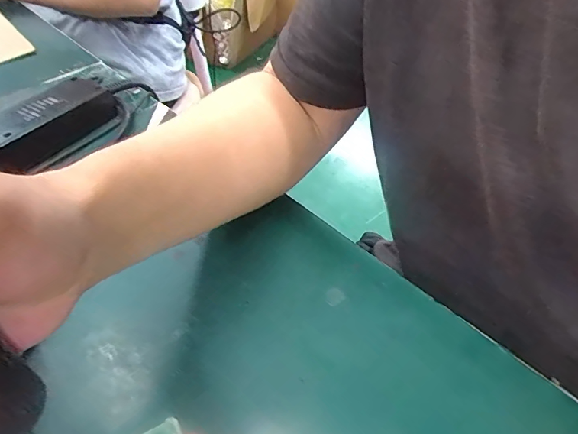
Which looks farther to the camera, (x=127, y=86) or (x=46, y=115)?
(x=127, y=86)

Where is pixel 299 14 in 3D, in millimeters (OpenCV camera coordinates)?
(8, -141, 297)

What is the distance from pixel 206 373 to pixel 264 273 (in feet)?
0.237

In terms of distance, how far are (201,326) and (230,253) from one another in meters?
0.053

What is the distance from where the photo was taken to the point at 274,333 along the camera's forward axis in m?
0.256

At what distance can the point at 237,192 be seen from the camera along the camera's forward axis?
0.867 feet

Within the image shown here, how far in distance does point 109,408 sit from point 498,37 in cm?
27.4

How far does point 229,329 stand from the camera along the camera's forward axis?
0.260 metres

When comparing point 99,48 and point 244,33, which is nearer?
point 99,48

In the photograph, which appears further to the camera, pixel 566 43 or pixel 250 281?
pixel 250 281

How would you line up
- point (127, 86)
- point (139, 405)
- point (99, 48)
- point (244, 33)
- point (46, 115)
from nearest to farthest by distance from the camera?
1. point (139, 405)
2. point (46, 115)
3. point (127, 86)
4. point (99, 48)
5. point (244, 33)

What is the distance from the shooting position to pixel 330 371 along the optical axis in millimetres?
240

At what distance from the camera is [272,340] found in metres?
0.254

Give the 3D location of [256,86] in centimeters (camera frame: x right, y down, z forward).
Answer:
(-2.4, -9.8, 32.2)

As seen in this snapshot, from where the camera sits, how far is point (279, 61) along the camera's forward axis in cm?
31.8

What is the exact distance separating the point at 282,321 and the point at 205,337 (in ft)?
0.153

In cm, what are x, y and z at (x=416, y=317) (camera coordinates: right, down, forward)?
(7.7, 6.0, 25.3)

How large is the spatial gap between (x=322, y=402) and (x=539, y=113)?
18.4 cm

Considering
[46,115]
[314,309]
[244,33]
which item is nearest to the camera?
[314,309]

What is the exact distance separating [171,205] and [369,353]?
0.452ft

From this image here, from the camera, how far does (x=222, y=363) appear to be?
0.807ft

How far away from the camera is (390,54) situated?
26.2cm

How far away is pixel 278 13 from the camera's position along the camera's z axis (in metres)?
1.965
